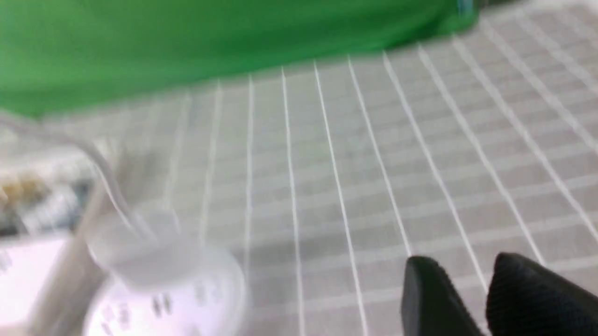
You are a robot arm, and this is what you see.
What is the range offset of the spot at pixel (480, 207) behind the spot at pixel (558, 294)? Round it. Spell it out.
Twelve inches.
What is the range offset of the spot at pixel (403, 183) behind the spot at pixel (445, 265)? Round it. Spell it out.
Three inches.
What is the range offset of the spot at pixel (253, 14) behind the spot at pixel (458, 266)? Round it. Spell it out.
Nine inches.
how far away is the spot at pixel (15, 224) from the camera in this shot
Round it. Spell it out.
Seventeen inches.
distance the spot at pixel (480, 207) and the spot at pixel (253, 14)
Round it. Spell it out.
Fifteen inches.
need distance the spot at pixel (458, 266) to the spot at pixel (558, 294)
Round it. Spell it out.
Eleven inches.
